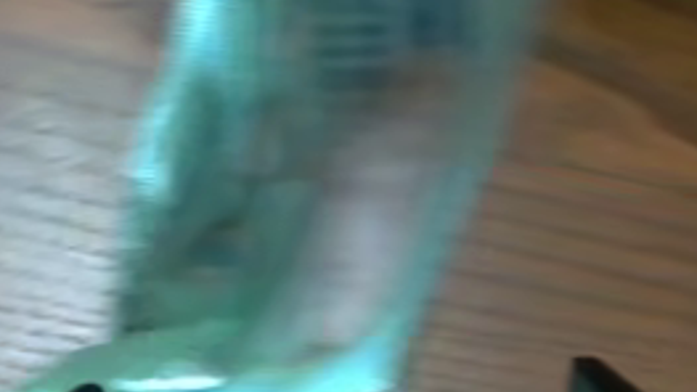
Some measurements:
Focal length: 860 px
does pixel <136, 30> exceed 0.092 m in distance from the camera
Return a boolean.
True
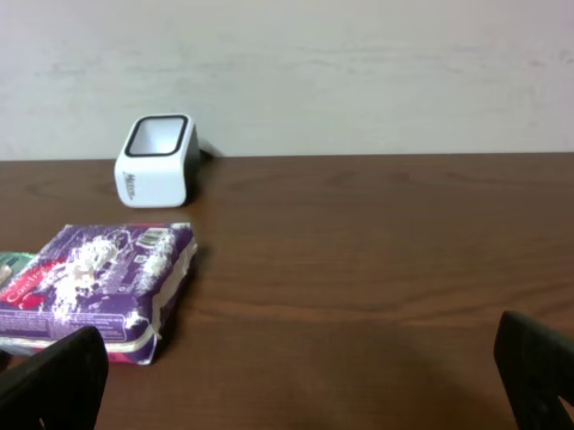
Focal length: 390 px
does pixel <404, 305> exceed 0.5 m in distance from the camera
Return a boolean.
False
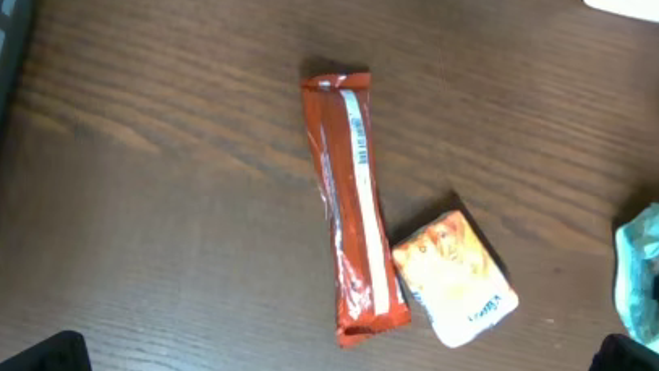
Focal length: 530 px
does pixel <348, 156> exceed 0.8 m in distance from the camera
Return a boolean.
False
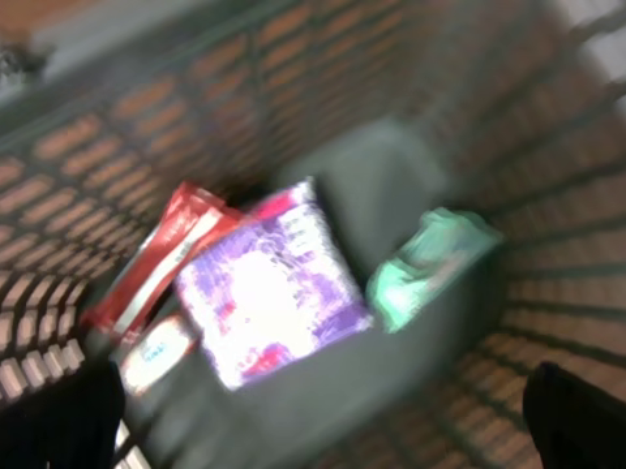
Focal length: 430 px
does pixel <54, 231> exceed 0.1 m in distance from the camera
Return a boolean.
True
